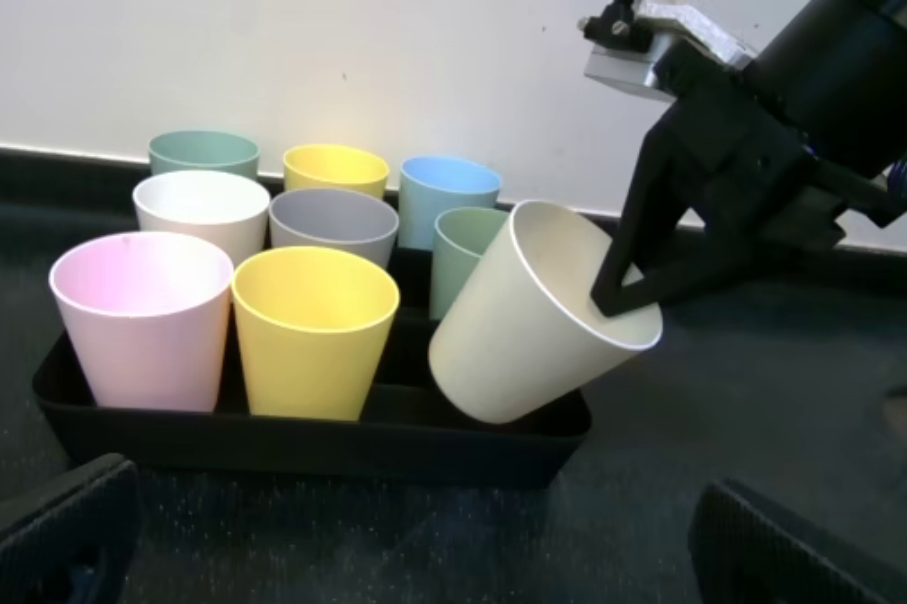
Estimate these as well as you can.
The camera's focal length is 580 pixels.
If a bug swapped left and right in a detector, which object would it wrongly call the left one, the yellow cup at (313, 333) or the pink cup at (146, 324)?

the yellow cup

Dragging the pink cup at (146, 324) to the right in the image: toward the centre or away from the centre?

toward the centre

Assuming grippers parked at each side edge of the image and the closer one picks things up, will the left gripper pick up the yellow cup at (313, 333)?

yes

